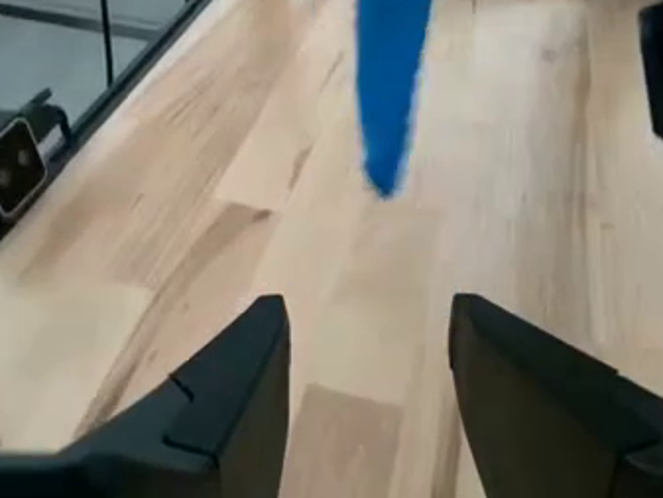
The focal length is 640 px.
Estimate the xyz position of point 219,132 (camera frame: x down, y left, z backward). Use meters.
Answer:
(-0.077, 0.075, -0.421)

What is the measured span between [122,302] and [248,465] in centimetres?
26.7

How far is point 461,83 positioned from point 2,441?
37.2 centimetres

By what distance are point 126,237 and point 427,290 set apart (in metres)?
0.17

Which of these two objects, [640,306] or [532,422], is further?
[640,306]

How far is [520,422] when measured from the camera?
0.265 feet

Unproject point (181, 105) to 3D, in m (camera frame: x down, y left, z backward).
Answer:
(-0.101, 0.105, -0.441)

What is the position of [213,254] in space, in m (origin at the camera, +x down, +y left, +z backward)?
(0.003, 0.064, -0.344)

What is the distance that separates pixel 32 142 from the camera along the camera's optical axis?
354 mm

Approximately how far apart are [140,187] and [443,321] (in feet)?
0.64

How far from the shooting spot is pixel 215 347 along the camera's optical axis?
8.3cm

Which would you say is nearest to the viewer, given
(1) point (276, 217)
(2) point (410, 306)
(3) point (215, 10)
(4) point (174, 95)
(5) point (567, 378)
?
(5) point (567, 378)

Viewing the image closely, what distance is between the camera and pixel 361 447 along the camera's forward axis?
27.1 cm

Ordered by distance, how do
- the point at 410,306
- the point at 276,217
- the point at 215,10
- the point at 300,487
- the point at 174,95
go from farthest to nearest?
the point at 215,10 > the point at 174,95 > the point at 276,217 > the point at 410,306 > the point at 300,487

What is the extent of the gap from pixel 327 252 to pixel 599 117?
0.761 ft

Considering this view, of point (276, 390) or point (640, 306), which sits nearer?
point (276, 390)

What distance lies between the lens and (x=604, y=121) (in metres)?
0.44

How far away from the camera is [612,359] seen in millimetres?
306

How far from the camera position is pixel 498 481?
0.289 ft

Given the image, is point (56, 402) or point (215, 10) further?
point (215, 10)

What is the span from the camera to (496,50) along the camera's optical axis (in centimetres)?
50.5

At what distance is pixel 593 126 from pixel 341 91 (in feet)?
0.58

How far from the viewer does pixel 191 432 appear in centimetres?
6.2
